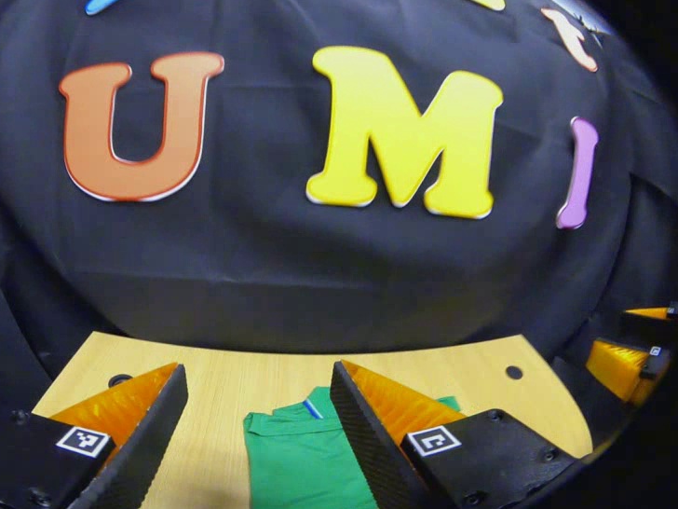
> The green polo shirt @ column 305, row 463 and the point at column 405, row 459: which of them is farther from the lens? Return JSON.
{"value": "green polo shirt @ column 305, row 463"}
> Depth reading at the wooden table @ column 222, row 378 (centimetres)? Return JSON.
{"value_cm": 46.2}
> What's the range from the camera to the point at column 237, row 34 (centimetres)? Return JSON.
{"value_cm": 35.0}
> Would you say the point at column 44, row 345 lies more than 20 cm from where the camera is? Return JSON.
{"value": true}
> Estimate depth: the point at column 176, row 145. Answer in centimetres. Return JSON.
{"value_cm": 39.1}
> Where along the depth axis is the point at column 66, row 281, counting from the camera (centimetres)? Return JSON.
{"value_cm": 39.9}
> Measure how far the green polo shirt @ column 305, row 463 and the wooden table @ column 222, row 378 are from each other. Answer in centimetres. Return JSON.
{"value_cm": 23.4}
> is the camera less than 20 cm away from the point at column 102, row 351
Return JSON.
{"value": false}
